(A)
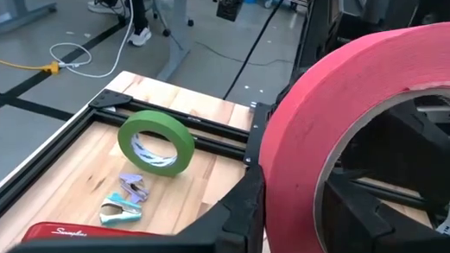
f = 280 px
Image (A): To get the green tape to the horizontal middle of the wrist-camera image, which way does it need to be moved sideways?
Right
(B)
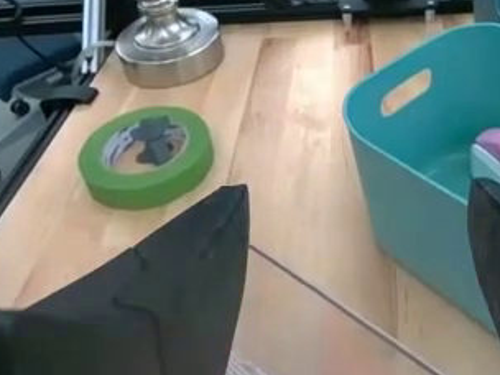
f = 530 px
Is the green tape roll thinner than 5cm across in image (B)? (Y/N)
N
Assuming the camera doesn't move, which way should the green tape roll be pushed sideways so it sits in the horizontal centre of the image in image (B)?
Right
